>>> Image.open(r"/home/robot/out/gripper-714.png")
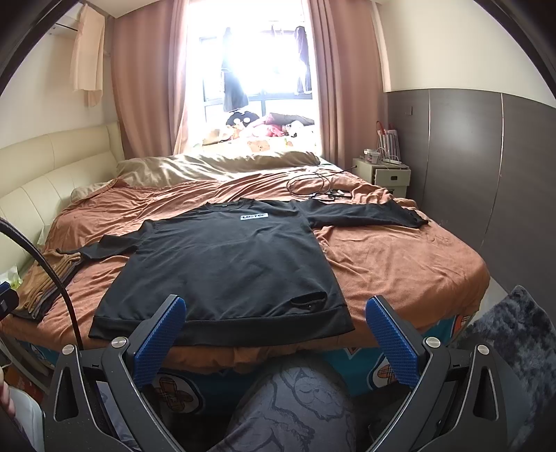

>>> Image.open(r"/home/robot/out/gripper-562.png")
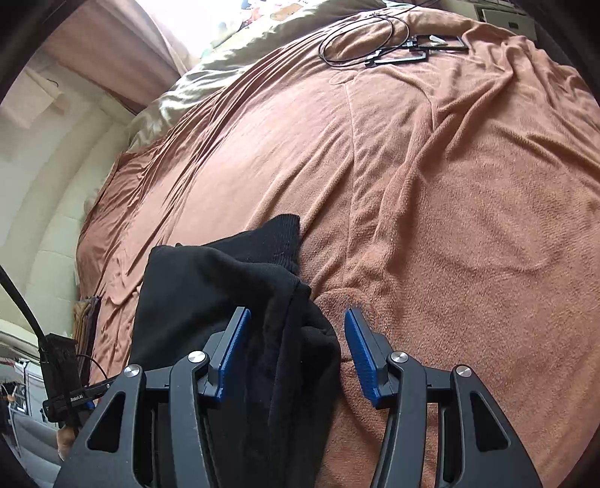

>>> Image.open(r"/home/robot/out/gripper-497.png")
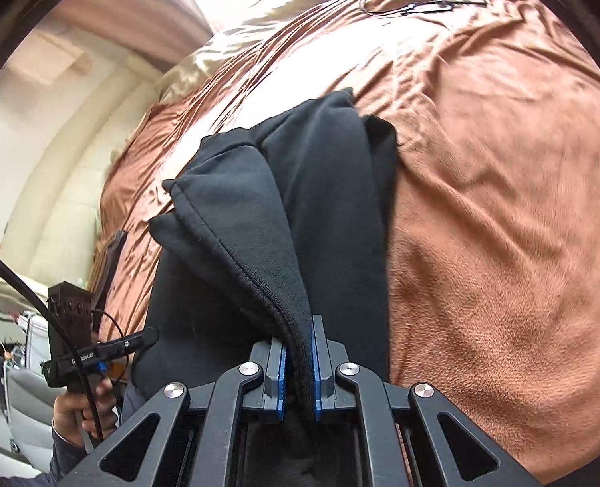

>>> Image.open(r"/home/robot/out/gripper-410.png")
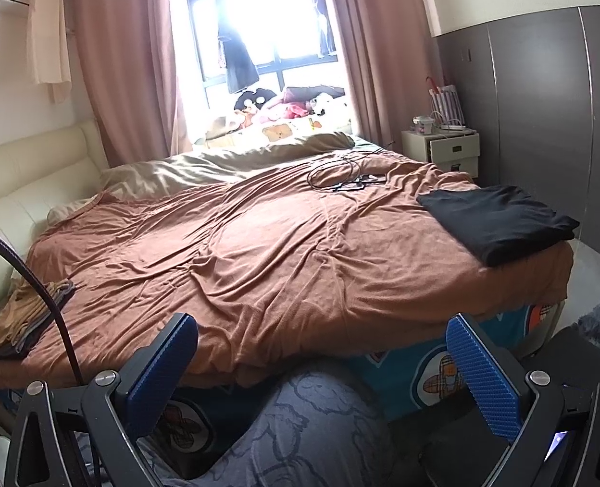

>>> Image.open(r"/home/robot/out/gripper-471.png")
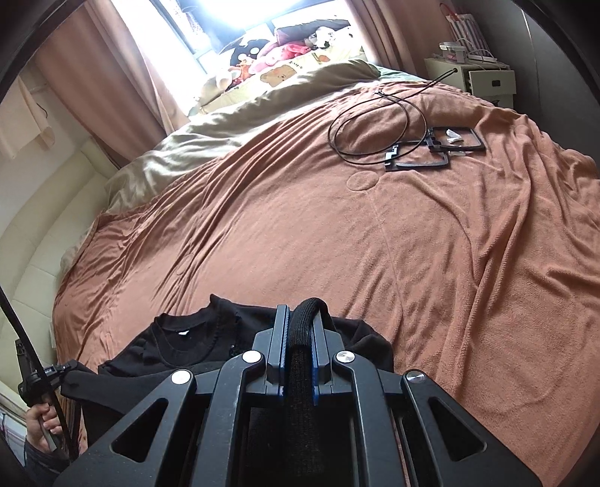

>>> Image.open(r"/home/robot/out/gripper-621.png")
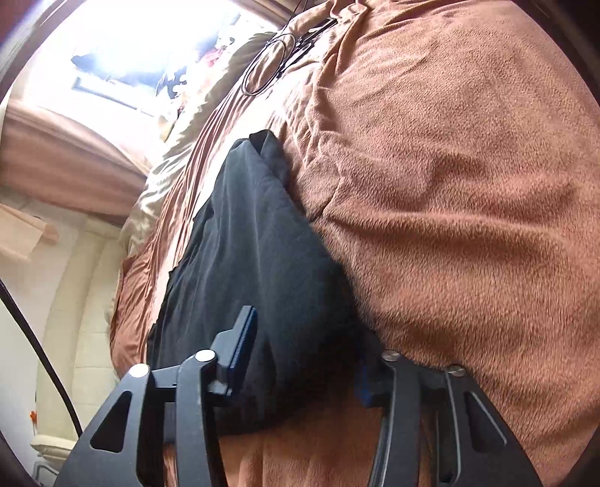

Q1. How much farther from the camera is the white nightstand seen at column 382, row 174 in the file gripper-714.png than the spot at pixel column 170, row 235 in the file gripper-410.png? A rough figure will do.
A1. 78 centimetres

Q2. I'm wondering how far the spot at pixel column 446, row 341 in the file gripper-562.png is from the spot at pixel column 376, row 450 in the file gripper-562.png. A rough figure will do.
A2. 9 centimetres

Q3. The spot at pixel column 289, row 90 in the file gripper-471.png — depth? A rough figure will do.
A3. 83 centimetres

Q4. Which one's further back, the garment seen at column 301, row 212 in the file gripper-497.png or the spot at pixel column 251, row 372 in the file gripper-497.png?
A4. the garment seen at column 301, row 212 in the file gripper-497.png

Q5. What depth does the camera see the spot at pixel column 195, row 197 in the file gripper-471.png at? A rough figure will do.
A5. 60 centimetres

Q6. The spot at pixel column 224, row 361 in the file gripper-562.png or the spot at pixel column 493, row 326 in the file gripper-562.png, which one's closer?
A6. the spot at pixel column 224, row 361 in the file gripper-562.png

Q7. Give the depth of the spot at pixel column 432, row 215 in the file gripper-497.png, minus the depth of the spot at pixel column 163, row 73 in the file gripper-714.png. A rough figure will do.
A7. -117 centimetres

